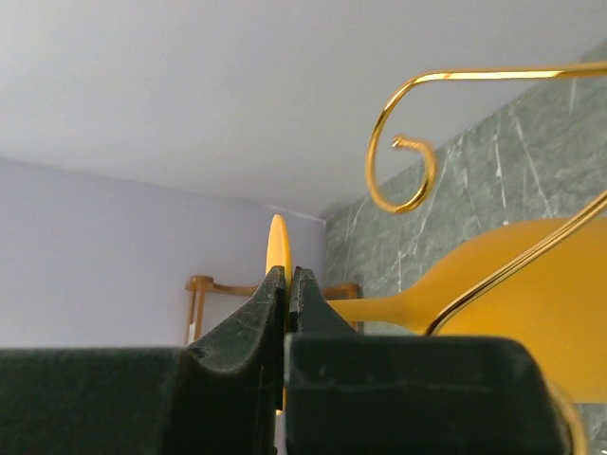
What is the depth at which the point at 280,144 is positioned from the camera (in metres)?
0.700

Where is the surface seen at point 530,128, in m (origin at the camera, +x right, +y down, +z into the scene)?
(0.285, -0.124, 0.507)

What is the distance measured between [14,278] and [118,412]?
2.838ft

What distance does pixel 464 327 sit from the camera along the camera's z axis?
15.9 cm

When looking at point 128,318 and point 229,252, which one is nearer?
point 128,318

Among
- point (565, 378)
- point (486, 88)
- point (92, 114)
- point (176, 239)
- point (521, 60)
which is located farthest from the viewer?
point (176, 239)

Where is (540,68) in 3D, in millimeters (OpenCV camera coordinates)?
(278, -187, 474)

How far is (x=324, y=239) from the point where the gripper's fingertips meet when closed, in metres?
0.842

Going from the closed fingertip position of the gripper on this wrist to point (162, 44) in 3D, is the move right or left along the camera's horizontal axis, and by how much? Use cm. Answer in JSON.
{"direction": "left", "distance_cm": 16.6}

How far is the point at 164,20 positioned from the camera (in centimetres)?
45.7

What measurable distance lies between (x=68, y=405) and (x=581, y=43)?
1.868 feet

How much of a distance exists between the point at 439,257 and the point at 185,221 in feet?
1.760

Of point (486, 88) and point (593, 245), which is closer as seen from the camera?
point (593, 245)

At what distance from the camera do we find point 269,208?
0.980 m

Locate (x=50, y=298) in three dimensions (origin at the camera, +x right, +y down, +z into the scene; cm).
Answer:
(-45.8, 12.8, 74.8)

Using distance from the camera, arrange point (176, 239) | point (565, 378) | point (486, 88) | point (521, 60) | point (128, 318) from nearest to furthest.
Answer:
point (565, 378) < point (521, 60) < point (486, 88) < point (128, 318) < point (176, 239)

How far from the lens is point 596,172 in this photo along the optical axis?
0.422m

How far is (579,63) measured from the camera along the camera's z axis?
1.410ft

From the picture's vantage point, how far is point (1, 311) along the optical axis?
712mm

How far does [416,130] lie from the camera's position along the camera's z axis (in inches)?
24.81

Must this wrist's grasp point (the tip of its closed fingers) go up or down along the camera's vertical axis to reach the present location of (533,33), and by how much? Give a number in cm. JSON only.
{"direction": "up", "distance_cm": 23.0}

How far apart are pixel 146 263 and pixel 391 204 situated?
498mm

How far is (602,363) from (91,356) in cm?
17.9

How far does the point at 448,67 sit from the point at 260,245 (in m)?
0.577

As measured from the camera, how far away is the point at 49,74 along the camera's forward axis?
551mm

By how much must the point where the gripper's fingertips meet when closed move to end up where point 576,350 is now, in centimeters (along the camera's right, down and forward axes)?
(10.5, 2.8, 0.2)

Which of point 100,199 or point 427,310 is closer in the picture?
point 427,310
